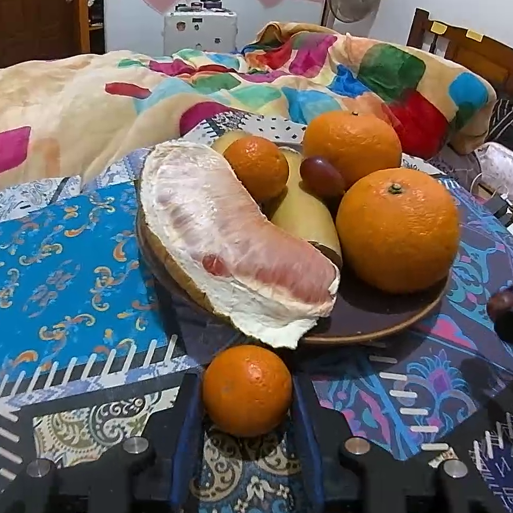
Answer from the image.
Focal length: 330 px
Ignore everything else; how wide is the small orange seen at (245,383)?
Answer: 0.031 meters.
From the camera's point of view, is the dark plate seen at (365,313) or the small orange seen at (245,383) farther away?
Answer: The dark plate.
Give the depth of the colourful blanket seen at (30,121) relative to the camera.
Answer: 0.359 meters.
